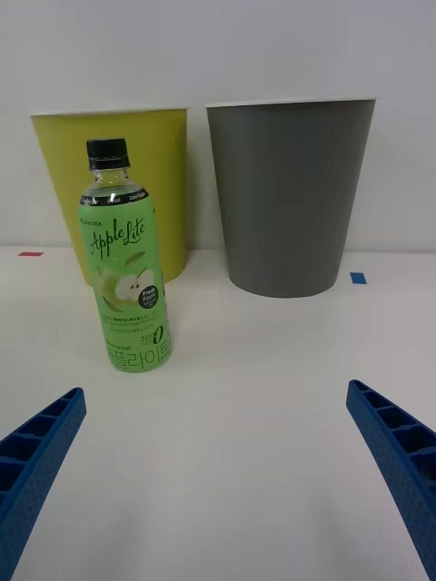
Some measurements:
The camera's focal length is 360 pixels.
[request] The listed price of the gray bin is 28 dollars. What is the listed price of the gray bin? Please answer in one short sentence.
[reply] The listed price of the gray bin is 28 dollars.
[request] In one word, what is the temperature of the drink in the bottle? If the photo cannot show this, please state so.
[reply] Unknown
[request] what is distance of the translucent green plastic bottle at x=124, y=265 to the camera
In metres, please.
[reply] 0.291 metres.
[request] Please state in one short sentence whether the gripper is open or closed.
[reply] The gripper is open.
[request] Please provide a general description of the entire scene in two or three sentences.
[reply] A bottle with a green Apple Lite label and a black cap stands on a white surface. Behind it are a yellow bin and a dark gray bin, placed side by side in front of a white wall. Two blue gripper fingers are visible at the lower left and right edges, and small red and blue markers lie on the surface.
